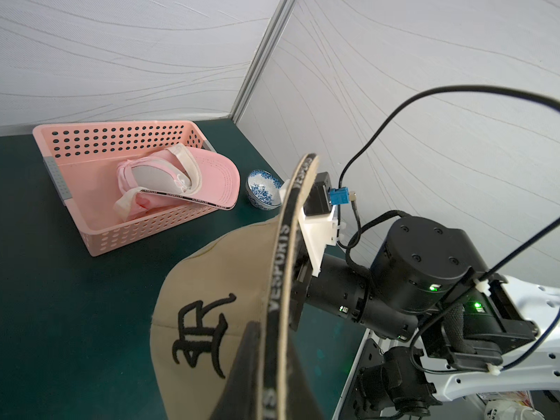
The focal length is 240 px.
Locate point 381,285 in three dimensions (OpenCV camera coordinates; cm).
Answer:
(9.3, 6.4, 22.4)

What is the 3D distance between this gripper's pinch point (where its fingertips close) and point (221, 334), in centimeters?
3.4

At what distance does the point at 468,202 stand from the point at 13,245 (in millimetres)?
854

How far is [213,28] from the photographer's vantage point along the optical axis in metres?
0.549

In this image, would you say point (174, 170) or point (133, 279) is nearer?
point (133, 279)

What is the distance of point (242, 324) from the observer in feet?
0.378

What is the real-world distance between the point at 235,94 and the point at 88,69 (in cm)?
43.7

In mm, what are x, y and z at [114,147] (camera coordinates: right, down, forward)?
(-338, -120, 457)

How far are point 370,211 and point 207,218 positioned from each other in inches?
18.12

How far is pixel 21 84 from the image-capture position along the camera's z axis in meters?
0.371

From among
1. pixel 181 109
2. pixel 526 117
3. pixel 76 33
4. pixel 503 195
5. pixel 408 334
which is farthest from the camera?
pixel 181 109

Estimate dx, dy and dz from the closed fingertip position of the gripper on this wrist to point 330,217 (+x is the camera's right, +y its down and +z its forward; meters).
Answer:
(0.048, -0.042, 0.109)

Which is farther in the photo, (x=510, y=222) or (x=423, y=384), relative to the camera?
(x=510, y=222)

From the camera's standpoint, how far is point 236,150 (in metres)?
0.730

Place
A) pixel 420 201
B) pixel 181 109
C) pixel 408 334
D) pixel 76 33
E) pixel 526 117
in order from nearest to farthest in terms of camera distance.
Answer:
pixel 408 334 → pixel 76 33 → pixel 526 117 → pixel 420 201 → pixel 181 109

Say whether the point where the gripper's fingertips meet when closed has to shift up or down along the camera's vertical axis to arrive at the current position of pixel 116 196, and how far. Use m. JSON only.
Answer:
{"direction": "up", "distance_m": 0.072}

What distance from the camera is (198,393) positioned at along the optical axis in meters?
0.119

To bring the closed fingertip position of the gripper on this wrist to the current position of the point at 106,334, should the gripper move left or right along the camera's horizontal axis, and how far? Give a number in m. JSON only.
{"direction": "left", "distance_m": 0.240}

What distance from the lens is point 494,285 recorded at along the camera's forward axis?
0.654 ft

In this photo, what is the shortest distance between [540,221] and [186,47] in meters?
0.847

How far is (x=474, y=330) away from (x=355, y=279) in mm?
98

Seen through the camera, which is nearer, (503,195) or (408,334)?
(408,334)

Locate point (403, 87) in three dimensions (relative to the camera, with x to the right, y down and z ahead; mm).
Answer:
(290, -272, 565)

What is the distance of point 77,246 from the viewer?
1.178ft

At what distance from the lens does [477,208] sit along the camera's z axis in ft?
1.838

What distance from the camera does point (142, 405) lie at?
0.305 meters

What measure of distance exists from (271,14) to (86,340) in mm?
792
